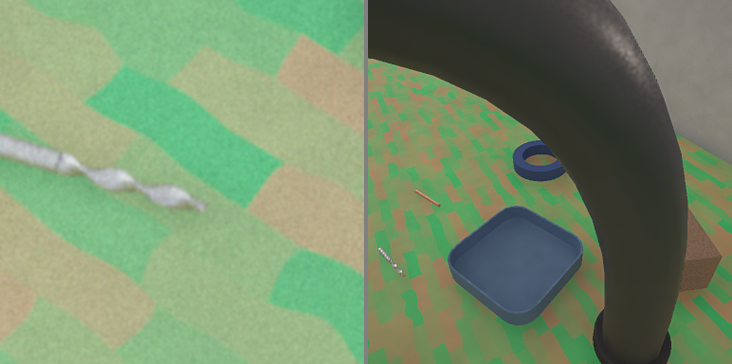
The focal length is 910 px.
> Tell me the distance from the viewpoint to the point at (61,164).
242 millimeters
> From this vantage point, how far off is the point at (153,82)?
255 millimeters
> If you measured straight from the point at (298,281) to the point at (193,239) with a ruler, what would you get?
29 millimeters
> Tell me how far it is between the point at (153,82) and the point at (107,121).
17 millimeters
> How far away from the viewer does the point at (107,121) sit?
251 millimeters
